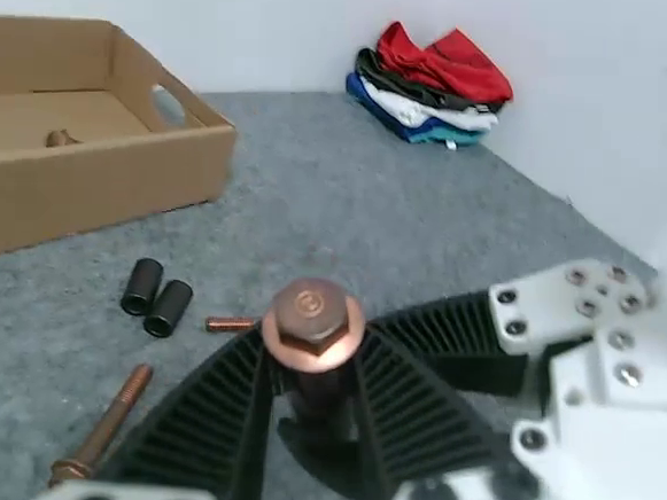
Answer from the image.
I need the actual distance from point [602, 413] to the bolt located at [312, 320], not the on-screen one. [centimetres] About 6.5 cm.
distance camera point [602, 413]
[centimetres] I'd estimate 11.1 cm.
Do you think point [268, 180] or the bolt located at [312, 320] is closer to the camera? The bolt located at [312, 320], by the look of it.
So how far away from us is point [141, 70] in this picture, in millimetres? I'd estimate 460 mm.
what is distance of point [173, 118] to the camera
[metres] Depth: 0.499 m.
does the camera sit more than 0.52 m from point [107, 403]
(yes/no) no
